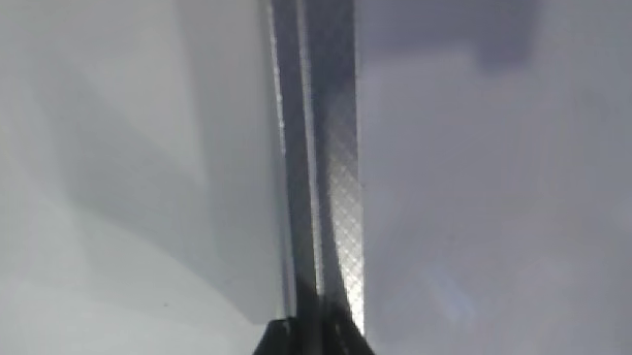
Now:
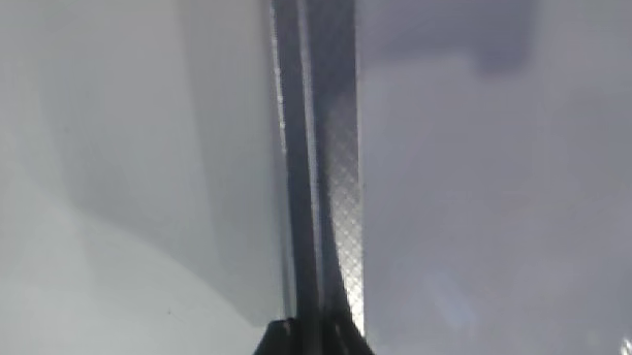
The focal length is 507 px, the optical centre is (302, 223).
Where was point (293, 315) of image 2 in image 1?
moved
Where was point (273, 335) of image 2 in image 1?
on the gripper
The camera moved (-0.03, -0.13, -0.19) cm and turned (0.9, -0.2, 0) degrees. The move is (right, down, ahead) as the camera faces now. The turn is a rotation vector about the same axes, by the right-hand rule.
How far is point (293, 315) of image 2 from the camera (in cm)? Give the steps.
In image 1: it moved, so can't triangulate
Depth by eye: about 11.0 cm
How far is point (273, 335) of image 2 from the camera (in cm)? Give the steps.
In image 1: it moves with the camera, so can't triangulate
Depth by eye: about 10.6 cm
